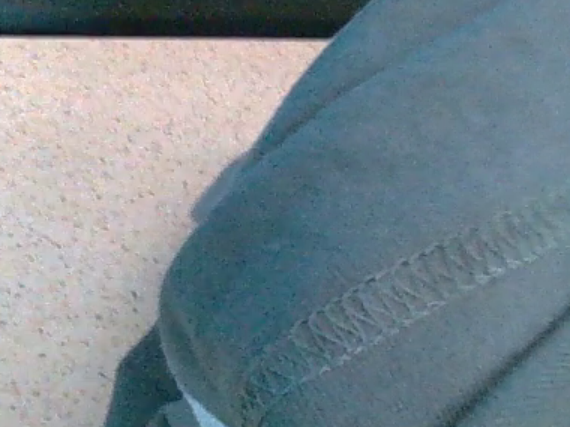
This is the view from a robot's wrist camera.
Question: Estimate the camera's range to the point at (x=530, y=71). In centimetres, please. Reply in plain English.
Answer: The estimated depth of the point at (x=530, y=71) from the camera is 7.1 centimetres.

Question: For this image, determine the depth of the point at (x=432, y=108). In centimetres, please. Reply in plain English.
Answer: Seen from the camera, the point at (x=432, y=108) lies at a depth of 7.0 centimetres.

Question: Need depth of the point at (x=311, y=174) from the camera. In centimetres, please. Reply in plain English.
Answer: The scene depth at the point at (x=311, y=174) is 7.0 centimetres.

